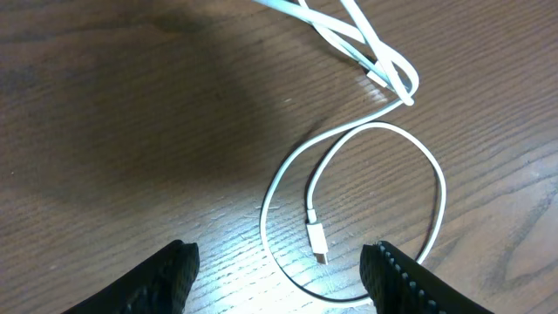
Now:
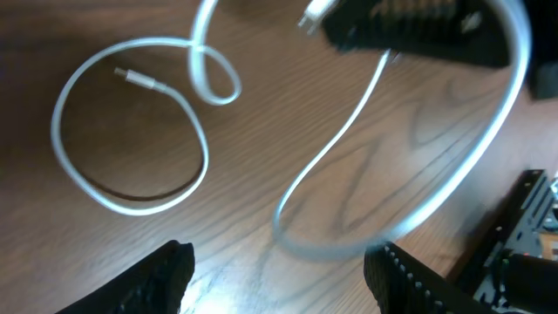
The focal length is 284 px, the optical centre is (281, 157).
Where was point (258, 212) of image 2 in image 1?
[402, 245]
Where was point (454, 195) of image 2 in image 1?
out of view
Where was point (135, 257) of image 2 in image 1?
[263, 277]
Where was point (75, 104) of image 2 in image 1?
[224, 94]
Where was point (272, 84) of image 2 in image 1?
[441, 85]
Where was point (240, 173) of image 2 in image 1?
[388, 194]
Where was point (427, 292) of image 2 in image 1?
on the gripper
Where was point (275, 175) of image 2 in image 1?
[430, 203]
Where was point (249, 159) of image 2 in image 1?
[401, 178]
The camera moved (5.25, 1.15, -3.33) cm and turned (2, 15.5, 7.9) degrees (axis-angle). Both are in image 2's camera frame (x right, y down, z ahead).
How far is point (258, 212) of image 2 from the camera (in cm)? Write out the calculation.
Same point in image 1: (402, 245)
Lens distortion: small
Corrected for the turn = (402, 245) rotated by (-2, -15.5, -7.9) degrees = (330, 237)
Shift in x = 330 - 258 = 72 px
Pixels from centre = 330 - 281 = 49 px
Depth = (focal length * move right - pixels from centre * move ahead) / shift = (284 * 5.25 - 49 * (-3.33)) / 72 = (1491 - (-163.17)) / 72 = 1654.17 / 72 = 23.0 cm
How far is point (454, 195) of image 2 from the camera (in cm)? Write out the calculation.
Same point in image 1: out of view, so can't triangulate
Depth ≈ 35.3 cm
